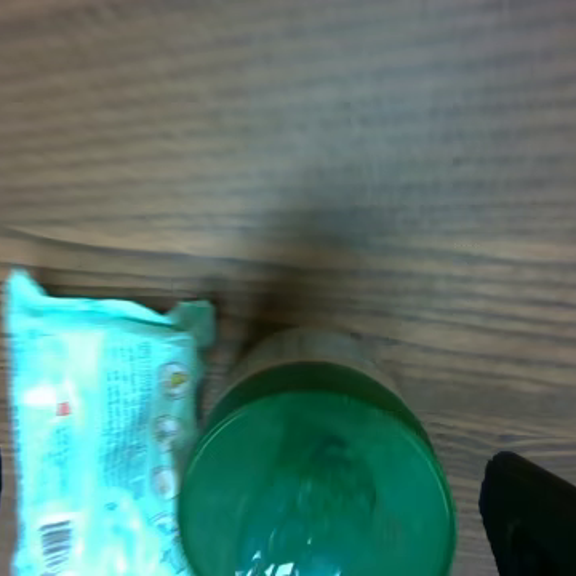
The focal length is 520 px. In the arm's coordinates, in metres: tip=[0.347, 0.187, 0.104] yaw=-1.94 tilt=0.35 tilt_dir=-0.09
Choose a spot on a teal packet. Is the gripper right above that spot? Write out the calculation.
Teal packet: pixel (108, 367)
Where the gripper would land: (253, 433)
Error right in the picture ≈ -0.056 m
Error up in the picture ≈ -0.001 m
Picture right, in the arm's axes = (cos(yaw), sin(yaw)) = (cos(-1.94), sin(-1.94)) = (-0.361, -0.933)
Picture up, in the arm's axes = (-sin(yaw), cos(yaw)) = (0.933, -0.361)
Move = error right · picture right + error up · picture up = -0.056 · (-0.361, -0.933) + (-0.001) · (0.933, -0.361) = (0.019, 0.053) m
Target = tip + move = (0.347, 0.187) + (0.019, 0.053) = (0.366, 0.240) m
Distance to move = √(0.019² + 0.053²) = 0.056 m
Lined up (within 0.02 m)? 0.056 ≥ 0.02, so no
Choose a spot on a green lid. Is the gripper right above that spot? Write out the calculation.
Green lid: pixel (317, 496)
Where the gripper would land: (253, 433)
Error right in the picture ≈ 0.014 m
Error up in the picture ≈ -0.012 m
Picture right, in the arm's axes = (cos(yaw), sin(yaw)) = (cos(-1.94), sin(-1.94)) = (-0.361, -0.933)
Picture up, in the arm's axes = (-sin(yaw), cos(yaw)) = (0.933, -0.361)
Move = error right · picture right + error up · picture up = 0.014 · (-0.361, -0.933) + (-0.012) · (0.933, -0.361) = (-0.016, -0.009) m
Target = tip + move = (0.347, 0.187) + (-0.016, -0.009) = (0.331, 0.178) m
Distance to move = √((-0.016)² + (-0.009)²) = 0.018 m
Lined up (within 0.02 m)? 0.018 < 0.02, so yes
